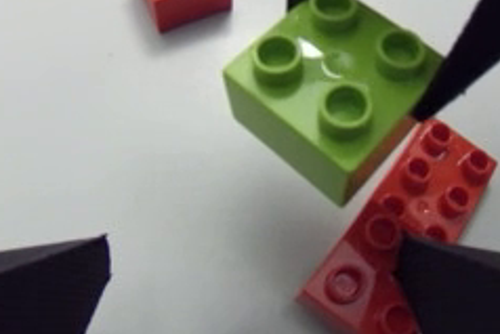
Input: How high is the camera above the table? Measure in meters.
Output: It's 0.144m up.
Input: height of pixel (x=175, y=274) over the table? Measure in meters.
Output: It's 0.000m up.
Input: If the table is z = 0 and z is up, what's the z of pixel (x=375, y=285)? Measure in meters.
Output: It's 0.021m up.
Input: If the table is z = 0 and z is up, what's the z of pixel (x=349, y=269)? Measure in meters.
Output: It's 0.022m up.
